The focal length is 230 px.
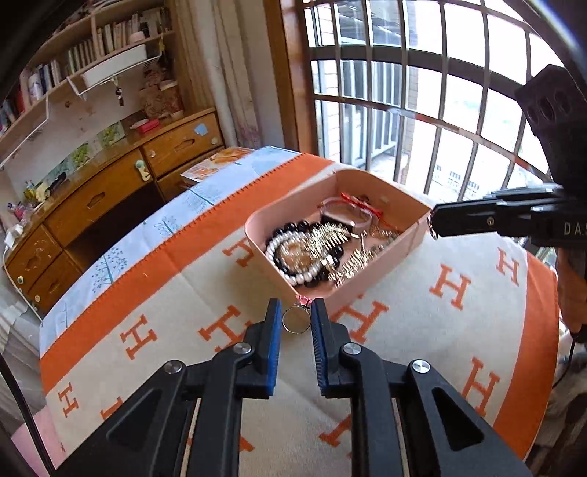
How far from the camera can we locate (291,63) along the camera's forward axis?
1.916ft

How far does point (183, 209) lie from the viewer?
0.359 metres

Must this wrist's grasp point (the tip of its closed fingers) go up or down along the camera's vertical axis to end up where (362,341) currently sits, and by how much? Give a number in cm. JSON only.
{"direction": "down", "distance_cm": 4.7}

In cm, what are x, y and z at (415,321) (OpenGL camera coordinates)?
(11.8, -6.9, -18.4)

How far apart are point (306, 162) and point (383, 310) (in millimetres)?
314

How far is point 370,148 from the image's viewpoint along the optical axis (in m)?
0.692

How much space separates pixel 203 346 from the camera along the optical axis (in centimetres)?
19.3

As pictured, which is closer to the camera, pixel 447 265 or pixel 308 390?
pixel 308 390

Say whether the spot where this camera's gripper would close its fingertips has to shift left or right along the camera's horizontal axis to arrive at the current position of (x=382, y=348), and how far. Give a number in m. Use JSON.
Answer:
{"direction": "right", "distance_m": 0.079}

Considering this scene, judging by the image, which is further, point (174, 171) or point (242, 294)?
point (174, 171)

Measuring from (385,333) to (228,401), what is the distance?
0.168 m

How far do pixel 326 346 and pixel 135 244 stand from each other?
0.364m

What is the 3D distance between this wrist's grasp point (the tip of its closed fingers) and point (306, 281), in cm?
8.4

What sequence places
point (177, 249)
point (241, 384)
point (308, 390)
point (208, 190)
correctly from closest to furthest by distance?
1. point (241, 384)
2. point (308, 390)
3. point (177, 249)
4. point (208, 190)

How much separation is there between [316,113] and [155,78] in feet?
2.993

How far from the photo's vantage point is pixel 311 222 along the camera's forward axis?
0.284 meters

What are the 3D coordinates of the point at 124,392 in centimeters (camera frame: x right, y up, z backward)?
(-18.0, -15.3, -15.3)

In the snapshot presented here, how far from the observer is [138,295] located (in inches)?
9.42

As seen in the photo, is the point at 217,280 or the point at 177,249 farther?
the point at 177,249

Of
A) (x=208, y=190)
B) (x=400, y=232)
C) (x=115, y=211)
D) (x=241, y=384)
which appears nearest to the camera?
(x=241, y=384)

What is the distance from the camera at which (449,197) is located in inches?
22.69

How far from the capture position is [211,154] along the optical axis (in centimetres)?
87.3

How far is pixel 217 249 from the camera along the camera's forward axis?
27.8cm

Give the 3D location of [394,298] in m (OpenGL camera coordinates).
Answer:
(0.102, -0.049, -0.205)

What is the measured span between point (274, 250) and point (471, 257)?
24.8cm

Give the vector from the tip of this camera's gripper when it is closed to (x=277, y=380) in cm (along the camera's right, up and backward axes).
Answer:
(-1.2, -7.5, -3.6)

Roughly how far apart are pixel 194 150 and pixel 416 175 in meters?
0.851
